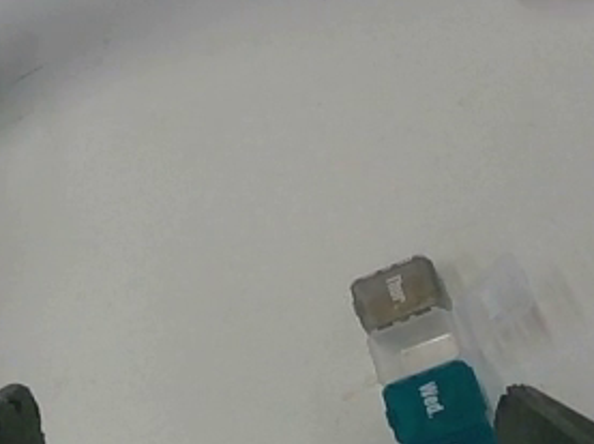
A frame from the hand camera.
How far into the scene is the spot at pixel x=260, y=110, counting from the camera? approximately 507 mm
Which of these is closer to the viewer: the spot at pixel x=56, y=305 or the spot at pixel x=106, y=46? the spot at pixel x=56, y=305
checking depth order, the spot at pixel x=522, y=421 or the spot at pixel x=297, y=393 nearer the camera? the spot at pixel x=522, y=421
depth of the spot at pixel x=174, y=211 approximately 488 mm
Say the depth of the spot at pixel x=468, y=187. approximately 426 mm
